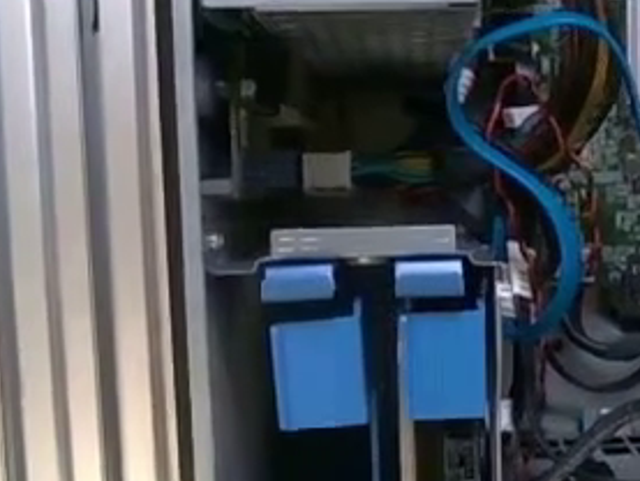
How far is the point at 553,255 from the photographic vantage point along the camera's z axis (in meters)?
0.287

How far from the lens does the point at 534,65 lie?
318mm

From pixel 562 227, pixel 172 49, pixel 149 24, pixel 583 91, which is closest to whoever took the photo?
pixel 172 49

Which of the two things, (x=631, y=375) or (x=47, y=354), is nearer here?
(x=631, y=375)

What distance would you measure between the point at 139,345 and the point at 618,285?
7.72 inches

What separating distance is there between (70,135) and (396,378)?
21.0 centimetres

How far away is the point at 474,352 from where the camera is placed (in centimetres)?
21.9

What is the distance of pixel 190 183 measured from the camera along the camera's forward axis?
0.692ft

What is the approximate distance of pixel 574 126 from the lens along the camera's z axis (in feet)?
0.951

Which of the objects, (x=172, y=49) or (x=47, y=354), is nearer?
(x=172, y=49)

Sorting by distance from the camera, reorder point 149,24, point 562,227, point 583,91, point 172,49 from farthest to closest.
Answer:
point 149,24
point 583,91
point 562,227
point 172,49

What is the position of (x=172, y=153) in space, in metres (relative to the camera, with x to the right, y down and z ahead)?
(-0.032, -0.019, 0.212)

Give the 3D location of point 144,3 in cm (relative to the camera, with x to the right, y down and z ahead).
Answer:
(-6.9, -9.5, 38.6)

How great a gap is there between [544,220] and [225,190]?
0.359 feet

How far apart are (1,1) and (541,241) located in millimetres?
239

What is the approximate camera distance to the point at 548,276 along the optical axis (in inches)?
11.38

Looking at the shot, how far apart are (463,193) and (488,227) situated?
0.056 ft

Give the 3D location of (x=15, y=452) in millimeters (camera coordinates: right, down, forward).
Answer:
(-123, 87, 398)

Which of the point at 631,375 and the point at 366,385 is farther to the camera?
the point at 631,375

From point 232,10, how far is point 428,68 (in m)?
0.115

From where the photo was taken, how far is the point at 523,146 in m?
0.300

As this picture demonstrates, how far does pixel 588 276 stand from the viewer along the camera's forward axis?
34.4 centimetres

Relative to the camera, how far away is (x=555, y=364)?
14.11 inches
